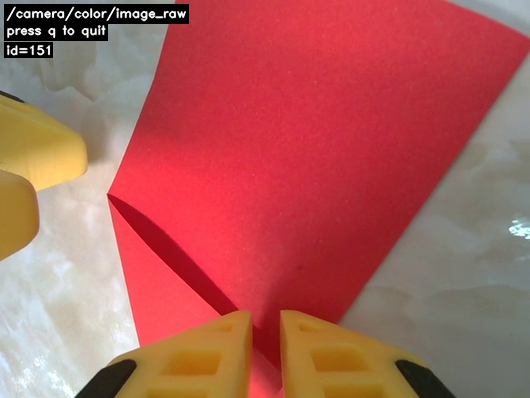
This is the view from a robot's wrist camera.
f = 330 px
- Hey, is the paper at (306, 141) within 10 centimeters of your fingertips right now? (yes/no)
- Yes.
